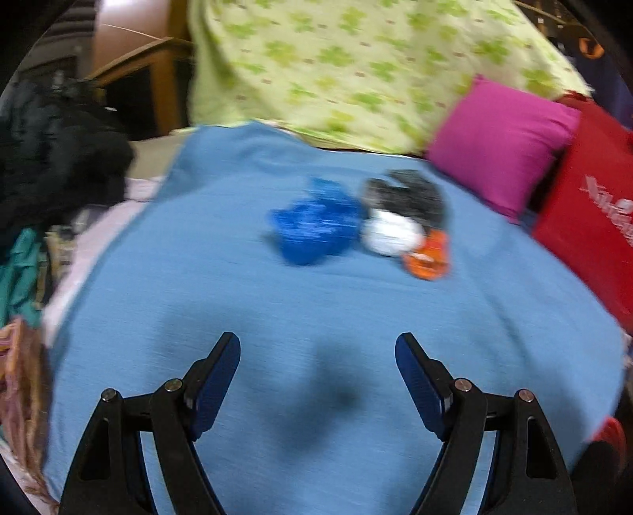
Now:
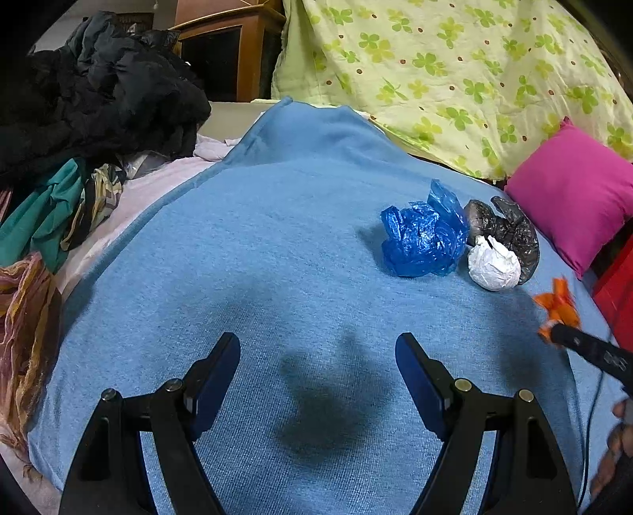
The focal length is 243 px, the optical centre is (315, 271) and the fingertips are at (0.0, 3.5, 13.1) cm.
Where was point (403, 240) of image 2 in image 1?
[291, 235]
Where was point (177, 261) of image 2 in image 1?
[128, 295]
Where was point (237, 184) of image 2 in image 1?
[165, 218]
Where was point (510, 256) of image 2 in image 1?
[403, 221]
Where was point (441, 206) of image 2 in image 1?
[322, 197]
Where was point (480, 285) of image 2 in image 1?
[381, 254]
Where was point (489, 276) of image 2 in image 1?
[384, 243]
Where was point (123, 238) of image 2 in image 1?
[84, 287]
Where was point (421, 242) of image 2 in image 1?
[308, 232]
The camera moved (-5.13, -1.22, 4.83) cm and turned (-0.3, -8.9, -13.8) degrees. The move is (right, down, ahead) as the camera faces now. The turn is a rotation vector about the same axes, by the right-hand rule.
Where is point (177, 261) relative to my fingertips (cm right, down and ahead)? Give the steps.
Match in image 1: (128, 295)
Lens distortion: too large to triangulate
Estimated depth ≈ 19.8 cm
Right of the camera ≈ -12.8 cm
Down from the camera ≈ -0.9 cm
Offset = (right, down, depth) − fingertips = (-12.8, -0.9, 19.8) − (0.0, 3.5, 13.1) = (-12.8, -4.4, 6.7) cm
Between the fingers? no
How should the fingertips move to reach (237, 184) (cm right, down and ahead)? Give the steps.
Match in image 1: (165, 218)
Lens distortion: too large to triangulate
Estimated depth ≈ 31.7 cm
Right of the camera ≈ -11.2 cm
Down from the camera ≈ -12.3 cm
Offset = (right, down, depth) − fingertips = (-11.2, -12.3, 31.7) − (0.0, 3.5, 13.1) = (-11.2, -15.8, 18.6) cm
Between the fingers? no
